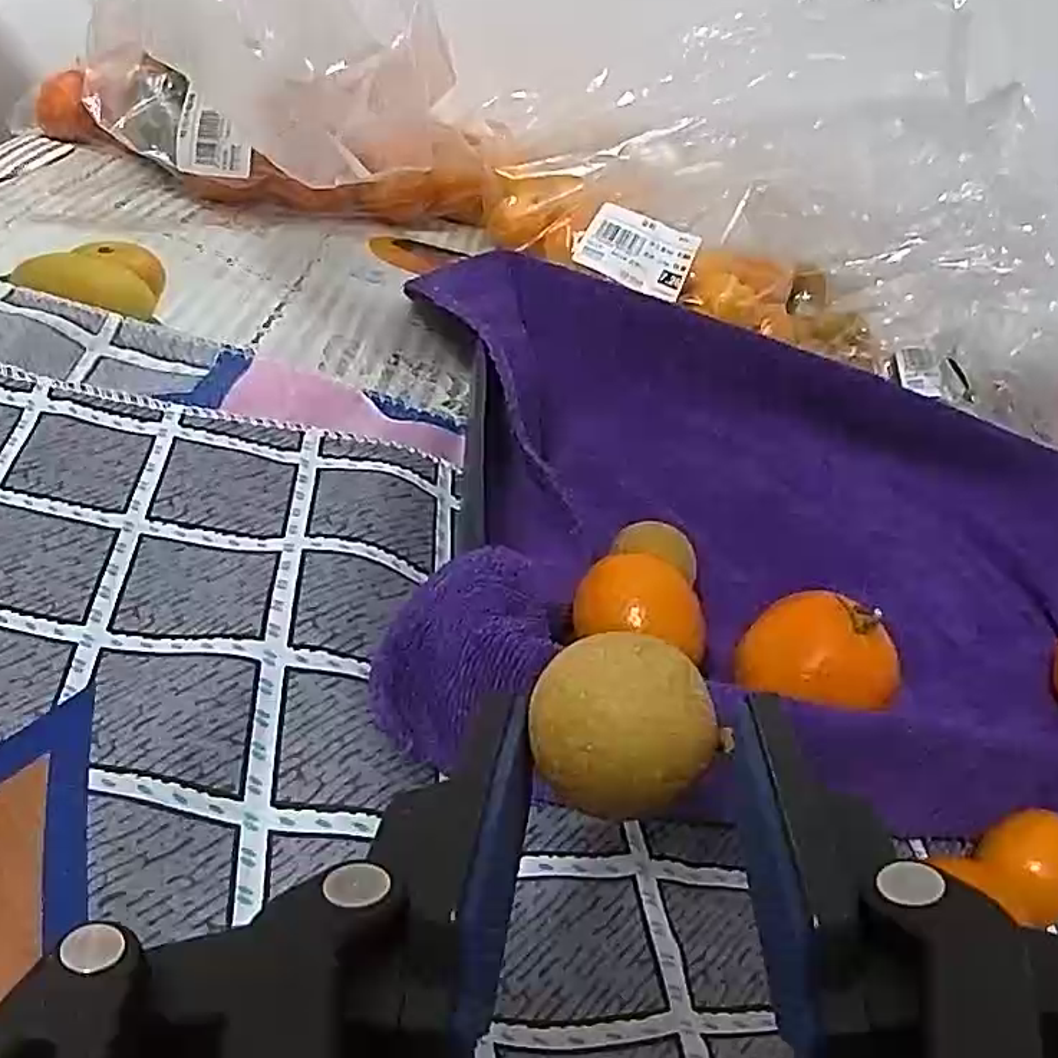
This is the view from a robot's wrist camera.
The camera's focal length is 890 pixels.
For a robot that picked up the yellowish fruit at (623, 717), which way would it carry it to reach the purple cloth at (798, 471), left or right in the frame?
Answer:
right
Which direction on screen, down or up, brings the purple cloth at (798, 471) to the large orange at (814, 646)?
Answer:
down
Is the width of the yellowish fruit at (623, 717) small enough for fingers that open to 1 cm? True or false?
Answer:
false
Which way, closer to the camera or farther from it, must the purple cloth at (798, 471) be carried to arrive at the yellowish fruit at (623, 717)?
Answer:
closer
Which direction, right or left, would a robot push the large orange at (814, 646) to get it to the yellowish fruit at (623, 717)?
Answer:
left
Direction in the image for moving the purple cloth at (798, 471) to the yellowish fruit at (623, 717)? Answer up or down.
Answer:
down
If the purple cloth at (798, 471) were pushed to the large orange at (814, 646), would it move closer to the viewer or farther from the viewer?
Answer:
closer
